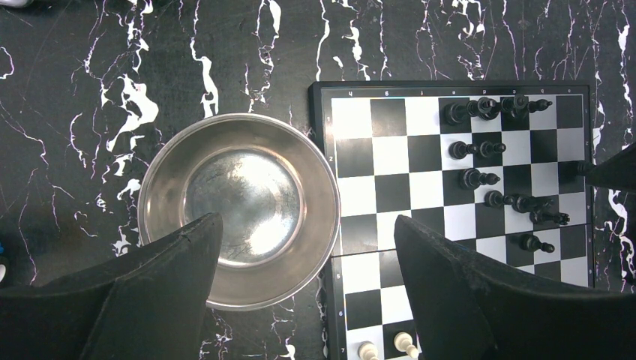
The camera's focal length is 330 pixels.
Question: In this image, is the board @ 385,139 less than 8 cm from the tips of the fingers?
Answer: nope

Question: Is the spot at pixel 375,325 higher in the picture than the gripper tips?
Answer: nope

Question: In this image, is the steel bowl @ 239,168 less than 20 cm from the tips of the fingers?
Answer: yep

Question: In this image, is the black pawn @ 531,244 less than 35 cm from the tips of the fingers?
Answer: yep

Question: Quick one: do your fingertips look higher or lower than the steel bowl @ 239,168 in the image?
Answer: lower

